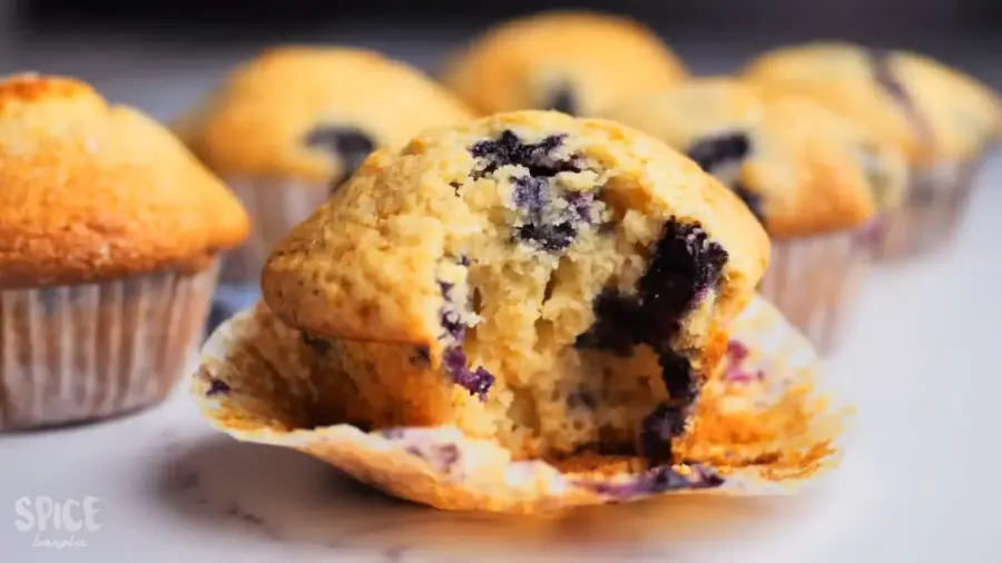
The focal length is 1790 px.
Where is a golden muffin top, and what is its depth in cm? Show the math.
Location: (498, 223)
Edge pixels: (266, 267), (729, 191)
Size in the image = √((729 - 266)² + (267 - 191)²) = 469 px
Physical size ≈ 6.8 cm
Distance = focal length × physical size / size in the image = 1790 × 6.8 / 469 = 26.0 cm
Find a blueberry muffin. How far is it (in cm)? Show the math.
Location: (520, 285)
Edge pixels: (266, 294), (760, 276)
Size in the image = √((760 - 266)² + (294 - 276)²) = 494 px
Physical size ≈ 7.2 cm
Distance = focal length × physical size / size in the image = 1790 × 7.2 / 494 = 26.1 cm
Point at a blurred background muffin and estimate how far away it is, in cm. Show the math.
Location: (785, 185)
Edge pixels: (691, 80), (863, 272)
Size in the image = √((863 - 691)² + (272 - 80)²) = 258 px
Physical size ≈ 5.0 cm
Distance = focal length × physical size / size in the image = 1790 × 5.0 / 258 = 34.7 cm
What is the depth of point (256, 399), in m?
0.269
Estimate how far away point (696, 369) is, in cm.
26.5
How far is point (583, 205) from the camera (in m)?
0.259
